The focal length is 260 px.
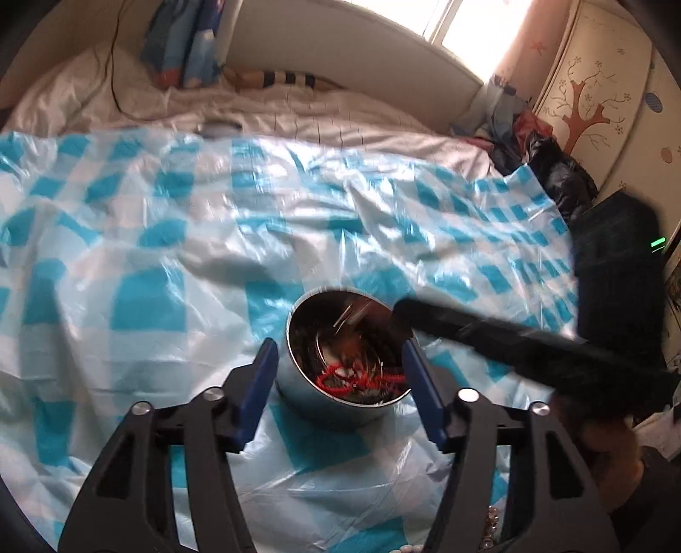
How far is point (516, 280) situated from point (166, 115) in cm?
78.2

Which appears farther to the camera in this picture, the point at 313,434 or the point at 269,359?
the point at 313,434

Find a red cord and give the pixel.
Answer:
[361, 380]

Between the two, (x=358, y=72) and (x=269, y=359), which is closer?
(x=269, y=359)

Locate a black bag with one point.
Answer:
(558, 178)

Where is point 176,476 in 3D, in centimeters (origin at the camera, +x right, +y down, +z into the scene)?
(-9.6, 11.8, 10.0)

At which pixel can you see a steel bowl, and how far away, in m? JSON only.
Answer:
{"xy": [298, 395], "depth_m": 0.153}

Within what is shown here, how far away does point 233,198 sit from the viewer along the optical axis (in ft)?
0.99

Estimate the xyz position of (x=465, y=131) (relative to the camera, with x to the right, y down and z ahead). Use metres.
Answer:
(0.627, -0.721, 1.037)

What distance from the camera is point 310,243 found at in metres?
0.28

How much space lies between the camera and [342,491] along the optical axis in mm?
123

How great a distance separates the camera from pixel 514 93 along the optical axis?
31.85 inches

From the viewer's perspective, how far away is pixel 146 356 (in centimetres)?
12.4

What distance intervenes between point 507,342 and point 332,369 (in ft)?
0.38

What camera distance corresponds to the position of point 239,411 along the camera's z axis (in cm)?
7.3

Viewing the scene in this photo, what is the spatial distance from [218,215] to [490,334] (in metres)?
0.28

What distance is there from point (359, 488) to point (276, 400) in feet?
0.27

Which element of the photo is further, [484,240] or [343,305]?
[484,240]

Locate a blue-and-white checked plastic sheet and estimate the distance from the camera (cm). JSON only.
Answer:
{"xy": [179, 238], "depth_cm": 22.0}

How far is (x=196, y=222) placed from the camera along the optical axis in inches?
10.01

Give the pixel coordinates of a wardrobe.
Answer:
[595, 98]

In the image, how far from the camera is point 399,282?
0.900 ft
